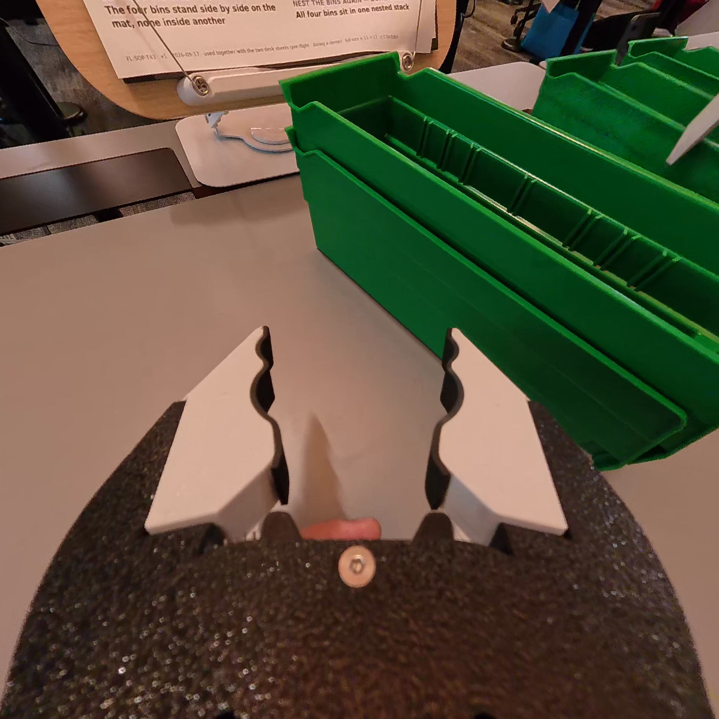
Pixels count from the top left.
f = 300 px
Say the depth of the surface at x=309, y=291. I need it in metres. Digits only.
0.27

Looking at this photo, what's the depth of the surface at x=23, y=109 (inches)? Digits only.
18

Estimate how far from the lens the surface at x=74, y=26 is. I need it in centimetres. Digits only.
20

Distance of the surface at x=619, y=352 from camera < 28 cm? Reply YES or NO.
YES.

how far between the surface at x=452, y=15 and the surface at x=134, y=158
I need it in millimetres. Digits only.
378

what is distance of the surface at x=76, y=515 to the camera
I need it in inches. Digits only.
7

